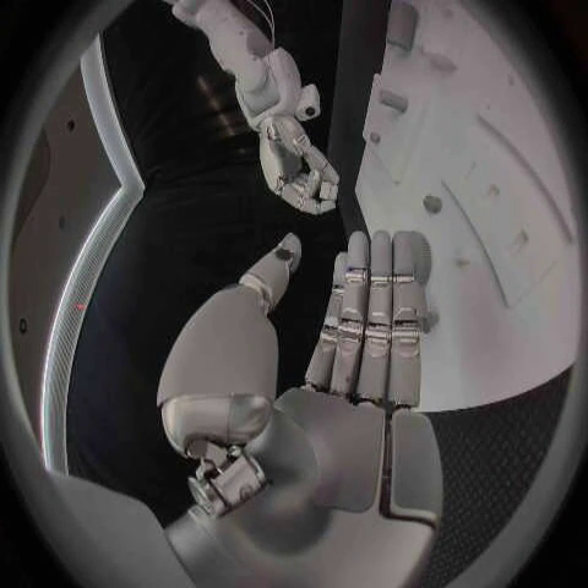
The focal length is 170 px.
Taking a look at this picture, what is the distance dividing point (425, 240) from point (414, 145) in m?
0.09

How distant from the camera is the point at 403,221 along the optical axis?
7.29 inches

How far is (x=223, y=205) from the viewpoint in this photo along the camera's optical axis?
1.00 metres

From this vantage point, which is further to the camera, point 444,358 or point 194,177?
point 194,177

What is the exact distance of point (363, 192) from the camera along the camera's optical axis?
0.986 feet

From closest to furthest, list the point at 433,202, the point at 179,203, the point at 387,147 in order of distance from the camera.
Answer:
the point at 433,202
the point at 387,147
the point at 179,203

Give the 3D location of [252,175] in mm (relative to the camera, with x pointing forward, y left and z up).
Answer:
(1142, 331, 717)

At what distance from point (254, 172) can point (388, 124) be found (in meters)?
1.24

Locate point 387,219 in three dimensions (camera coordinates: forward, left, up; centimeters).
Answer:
(22.4, -13.7, 8.9)

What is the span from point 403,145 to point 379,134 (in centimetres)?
6.6

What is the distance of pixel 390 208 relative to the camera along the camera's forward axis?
8.42 inches

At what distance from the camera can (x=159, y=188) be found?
119.6 centimetres

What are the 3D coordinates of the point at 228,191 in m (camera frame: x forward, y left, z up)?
(1.067, 0.486, 0.583)

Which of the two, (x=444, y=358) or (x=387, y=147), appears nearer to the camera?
(x=444, y=358)

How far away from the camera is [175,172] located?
1.18 metres

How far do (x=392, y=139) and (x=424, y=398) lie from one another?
0.847ft

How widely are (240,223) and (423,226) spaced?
36.93 inches

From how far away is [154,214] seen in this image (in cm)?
102.6

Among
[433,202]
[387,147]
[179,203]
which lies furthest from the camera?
[179,203]

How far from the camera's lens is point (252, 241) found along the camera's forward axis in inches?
33.54

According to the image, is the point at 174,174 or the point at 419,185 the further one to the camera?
the point at 174,174

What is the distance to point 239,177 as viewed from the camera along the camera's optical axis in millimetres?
1142

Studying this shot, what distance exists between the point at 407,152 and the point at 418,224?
0.237 feet
